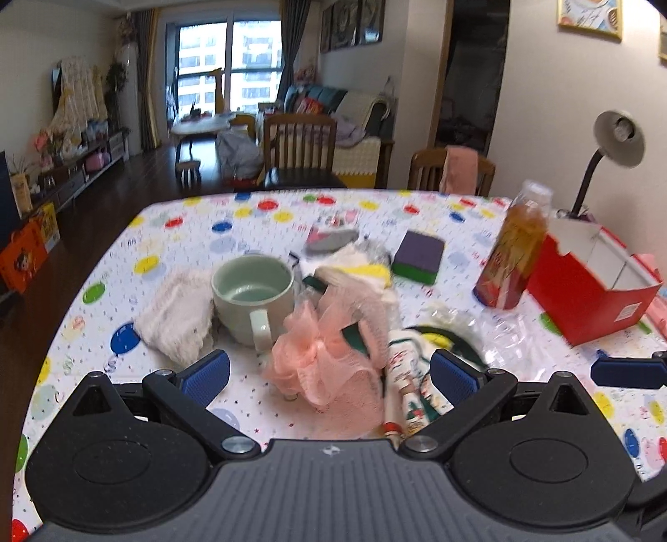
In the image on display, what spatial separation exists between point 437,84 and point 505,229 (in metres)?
2.028

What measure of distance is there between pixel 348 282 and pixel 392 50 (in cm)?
223.0

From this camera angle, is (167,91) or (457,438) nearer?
(457,438)

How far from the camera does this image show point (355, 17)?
218.8cm

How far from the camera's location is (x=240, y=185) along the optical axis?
2405mm

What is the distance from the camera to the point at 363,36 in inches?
84.14

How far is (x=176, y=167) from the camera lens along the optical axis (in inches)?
103.92

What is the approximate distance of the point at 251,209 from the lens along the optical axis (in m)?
0.586

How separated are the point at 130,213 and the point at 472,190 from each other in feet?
7.985

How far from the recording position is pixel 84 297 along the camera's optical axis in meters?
0.349

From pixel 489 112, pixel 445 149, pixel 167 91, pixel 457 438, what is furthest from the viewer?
pixel 167 91

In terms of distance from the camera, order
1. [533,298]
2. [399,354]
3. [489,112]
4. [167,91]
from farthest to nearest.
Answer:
1. [167,91]
2. [489,112]
3. [533,298]
4. [399,354]

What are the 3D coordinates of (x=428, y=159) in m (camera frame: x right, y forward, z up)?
(0.374, 1.089, 0.451)

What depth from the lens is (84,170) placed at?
7.878 feet

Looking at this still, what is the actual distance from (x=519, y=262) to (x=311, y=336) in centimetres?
28.5

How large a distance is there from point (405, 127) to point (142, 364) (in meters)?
2.177

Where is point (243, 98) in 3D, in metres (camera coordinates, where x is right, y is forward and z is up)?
(-1.299, 3.971, 2.670)

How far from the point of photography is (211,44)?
3358 millimetres

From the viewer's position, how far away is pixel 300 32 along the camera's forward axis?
11.191 feet

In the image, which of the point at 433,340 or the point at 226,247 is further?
the point at 226,247

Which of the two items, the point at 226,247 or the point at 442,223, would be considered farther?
the point at 442,223

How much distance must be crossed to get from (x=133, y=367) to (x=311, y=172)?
1.637 metres

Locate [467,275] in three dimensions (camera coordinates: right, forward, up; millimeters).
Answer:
(217, 460, 3)
